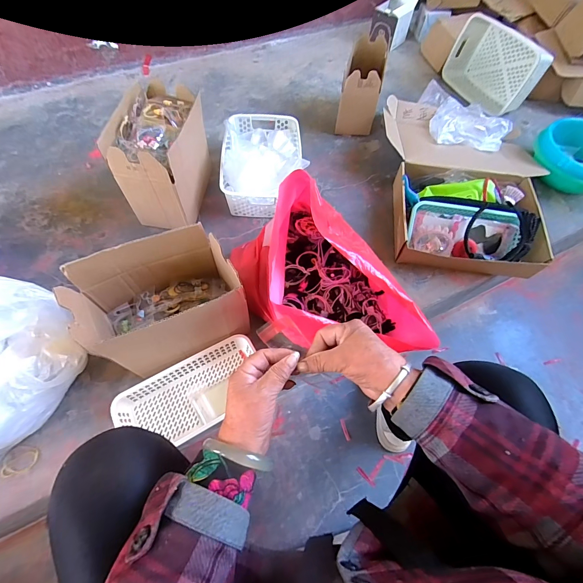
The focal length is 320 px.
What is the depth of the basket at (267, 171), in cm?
81.9
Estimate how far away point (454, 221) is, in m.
0.69
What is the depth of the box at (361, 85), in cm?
95.9
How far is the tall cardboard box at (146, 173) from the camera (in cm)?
74.3
